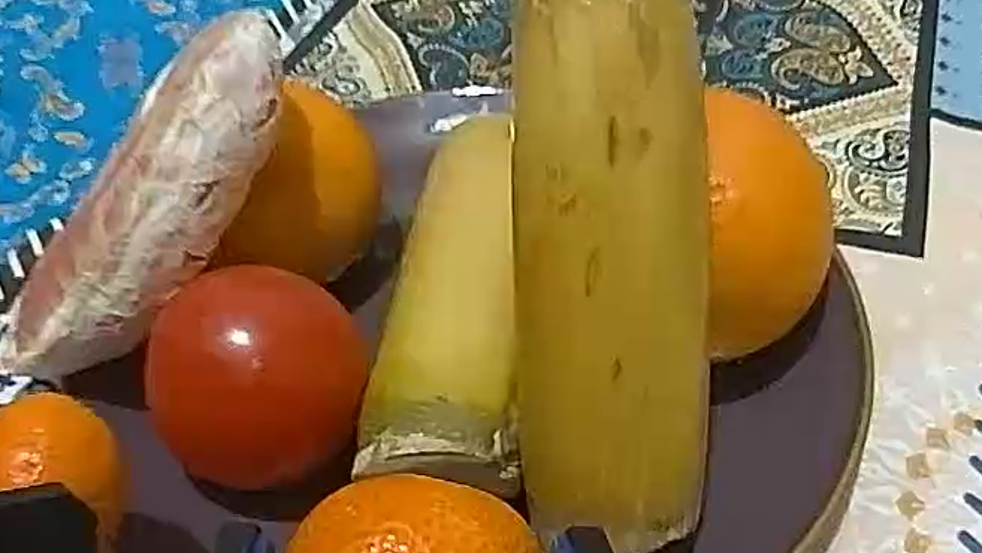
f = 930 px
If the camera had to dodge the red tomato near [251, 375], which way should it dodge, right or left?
right
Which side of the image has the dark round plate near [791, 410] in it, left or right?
right
